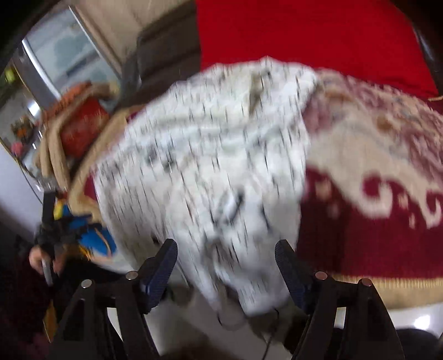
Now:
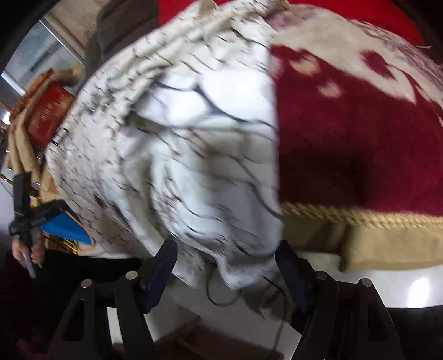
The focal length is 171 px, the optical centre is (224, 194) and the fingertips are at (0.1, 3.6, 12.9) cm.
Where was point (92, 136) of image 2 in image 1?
[155, 188]
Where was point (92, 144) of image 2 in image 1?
[155, 195]
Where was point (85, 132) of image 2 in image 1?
[144, 179]
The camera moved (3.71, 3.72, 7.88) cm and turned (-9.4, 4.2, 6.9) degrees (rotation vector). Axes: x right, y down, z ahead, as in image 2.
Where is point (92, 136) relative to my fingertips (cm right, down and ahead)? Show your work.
Match in image 1: (155, 188)
Lens distortion: too large to triangulate
Estimated depth ≈ 15.3 cm
Right of the camera ≈ -16.0 cm
Down from the camera ≈ -7.1 cm
From the fingertips = (right, down, depth) - fingertips = (-16.0, -7.1, 15.3) - (0.1, 3.6, 12.9) = (-16.1, -10.7, 2.4) cm
Between the fingers? no
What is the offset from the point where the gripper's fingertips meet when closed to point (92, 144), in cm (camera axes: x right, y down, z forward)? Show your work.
Match in image 1: (155, 195)
Lens distortion: too large to triangulate
Estimated depth ≈ 15.4 cm
Right of the camera ≈ -15.9 cm
Down from the camera ≈ -6.2 cm
From the fingertips = (right, down, depth) - fingertips = (-15.9, -6.2, 15.4) - (0.1, 3.6, 12.9) = (-16.0, -9.8, 2.5) cm
Between the fingers? no
